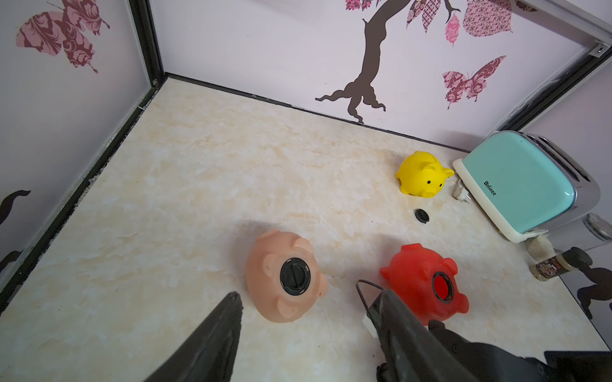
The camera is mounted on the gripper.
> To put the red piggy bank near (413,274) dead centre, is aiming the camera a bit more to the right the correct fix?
Yes
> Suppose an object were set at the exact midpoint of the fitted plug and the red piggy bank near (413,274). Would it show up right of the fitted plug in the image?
Yes
